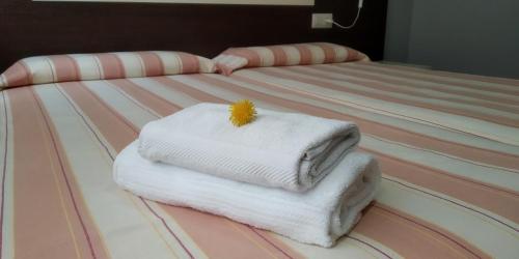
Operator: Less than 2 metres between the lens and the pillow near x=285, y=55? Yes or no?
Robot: no
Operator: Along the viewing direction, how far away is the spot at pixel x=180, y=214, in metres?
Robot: 1.128 metres
